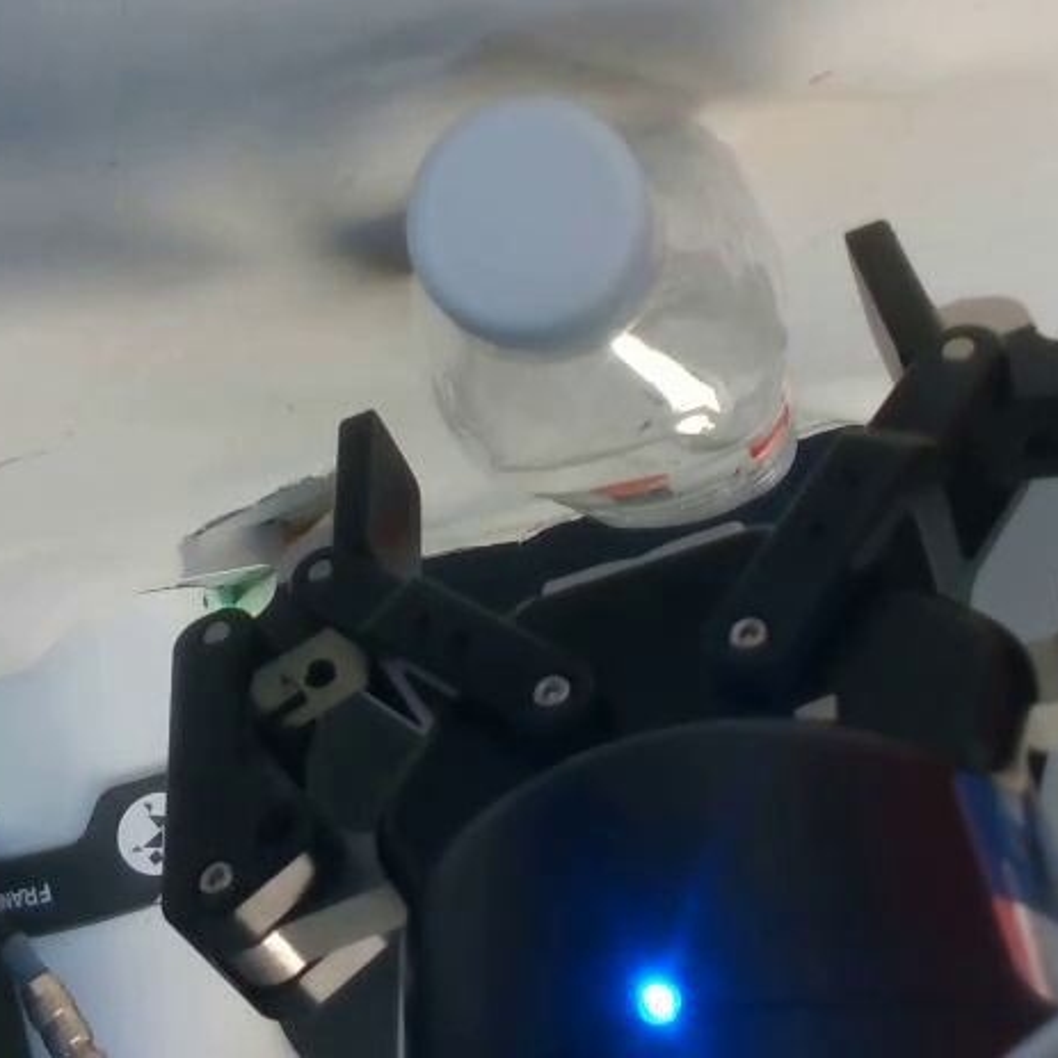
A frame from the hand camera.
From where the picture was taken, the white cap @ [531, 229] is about 17.6 centimetres away.
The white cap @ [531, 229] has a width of 3.1 centimetres.
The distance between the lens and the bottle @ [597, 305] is 17.9 centimetres.
